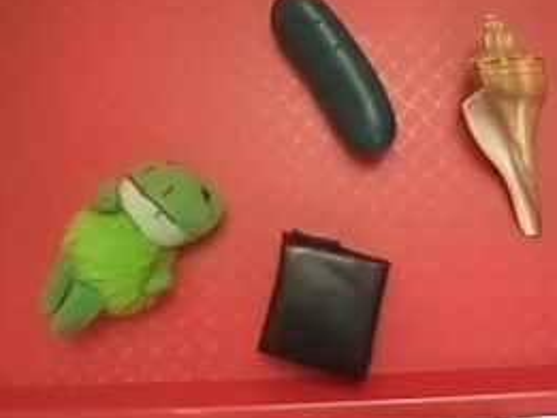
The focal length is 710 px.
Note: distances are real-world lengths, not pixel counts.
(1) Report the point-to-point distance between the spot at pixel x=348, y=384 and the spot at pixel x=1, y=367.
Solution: 144 millimeters.
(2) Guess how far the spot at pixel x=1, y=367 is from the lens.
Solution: 301 millimeters.
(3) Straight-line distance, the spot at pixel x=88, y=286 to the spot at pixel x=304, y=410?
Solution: 95 millimeters.
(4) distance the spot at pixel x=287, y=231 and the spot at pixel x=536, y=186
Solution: 101 millimeters.
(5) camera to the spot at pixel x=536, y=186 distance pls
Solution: 272 millimeters.
